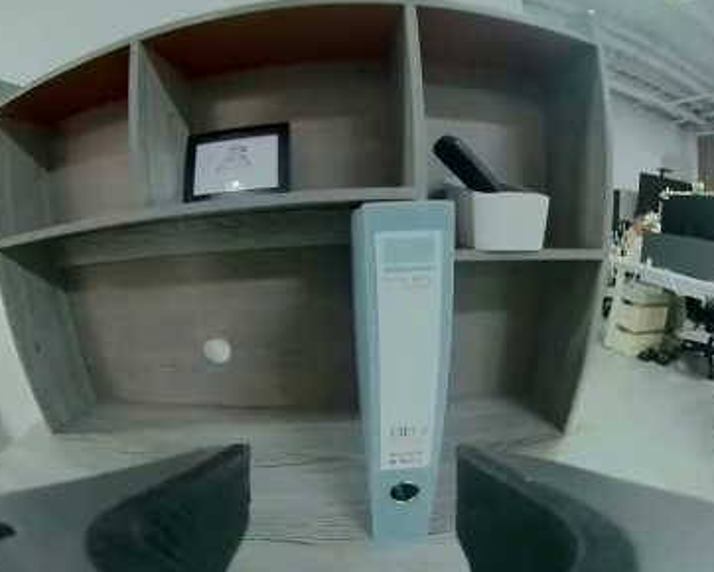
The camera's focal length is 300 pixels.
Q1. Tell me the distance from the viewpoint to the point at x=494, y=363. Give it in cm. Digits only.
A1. 48.2

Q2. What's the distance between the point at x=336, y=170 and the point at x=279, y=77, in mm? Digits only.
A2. 161

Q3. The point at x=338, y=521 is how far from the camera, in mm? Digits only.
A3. 271

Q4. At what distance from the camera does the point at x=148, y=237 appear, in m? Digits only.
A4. 0.404

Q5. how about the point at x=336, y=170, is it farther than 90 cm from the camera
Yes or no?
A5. No.

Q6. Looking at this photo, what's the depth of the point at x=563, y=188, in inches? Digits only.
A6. 15.1

